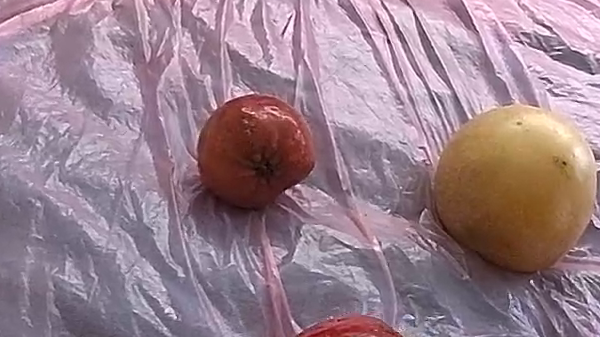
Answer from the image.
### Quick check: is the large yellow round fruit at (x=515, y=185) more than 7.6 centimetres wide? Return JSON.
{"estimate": false}

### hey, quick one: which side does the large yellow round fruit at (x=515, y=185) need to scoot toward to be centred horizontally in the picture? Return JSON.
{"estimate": "left"}

